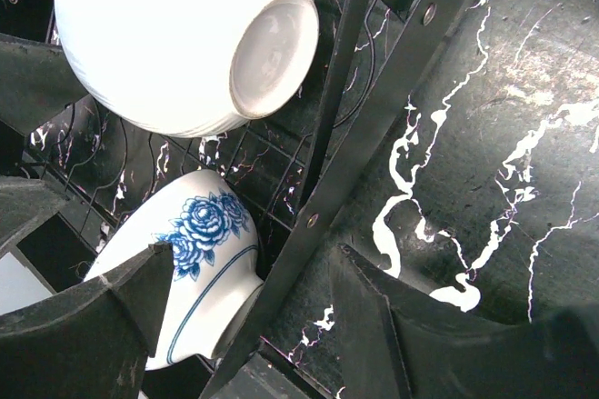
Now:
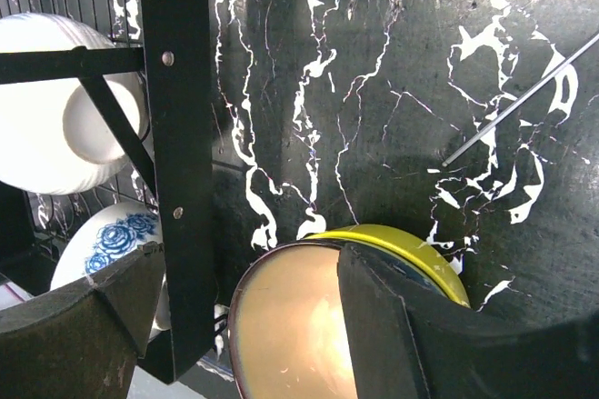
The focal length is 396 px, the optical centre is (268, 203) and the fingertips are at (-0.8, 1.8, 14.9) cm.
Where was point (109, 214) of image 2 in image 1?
[200, 182]
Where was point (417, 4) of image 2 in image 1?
out of view
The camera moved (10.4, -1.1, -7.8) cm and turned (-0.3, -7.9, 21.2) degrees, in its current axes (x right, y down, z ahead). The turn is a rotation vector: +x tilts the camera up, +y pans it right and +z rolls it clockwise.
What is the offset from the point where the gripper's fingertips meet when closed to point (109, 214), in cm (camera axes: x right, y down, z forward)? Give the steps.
Match in image 1: (200, 182)
Lens distortion: small
With the camera's turn undone = (200, 182) rotated by (0.3, 7.9, -21.2) degrees = (251, 196)
Parallax in x = 251 - 109 = 142 px
Pixels from centre = 251 - 268 = -17 px
Depth = (focal length · move right - pixels from centre · move ahead) / parallax = (396 · 10.4 - (-17) · (-7.8)) / 142 = (4118.4 - 132.6) / 142 = 3985.8 / 142 = 28.1 cm
Right of the camera = (x - centre x) · depth / focal length = (109 - 268) · 28.1 / 396 = -11.3 cm
Down from the camera = (y - centre y) · depth / focal length = (214 - 203) · 28.1 / 396 = 0.8 cm
From the fingertips = (right, down, depth) - fingertips = (-11.3, 0.8, 28.1) - (-0.8, 1.8, 14.9) = (-10.5, -1.0, 13.2) cm
Between the fingers? no
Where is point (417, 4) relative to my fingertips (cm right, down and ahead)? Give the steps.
Match in image 1: out of view, so can't triangulate
Estimated depth ≈ 18.5 cm
Right of the camera = (x - centre x) · depth / focal length = (417 - 268) · 18.5 / 396 = 7.0 cm
Down from the camera = (y - centre y) · depth / focal length = (4 - 203) · 18.5 / 396 = -9.3 cm
From the fingertips = (right, down, depth) - fingertips = (7.0, -9.3, 18.5) - (-0.8, 1.8, 14.9) = (7.8, -11.1, 3.6) cm
Between the fingers? no
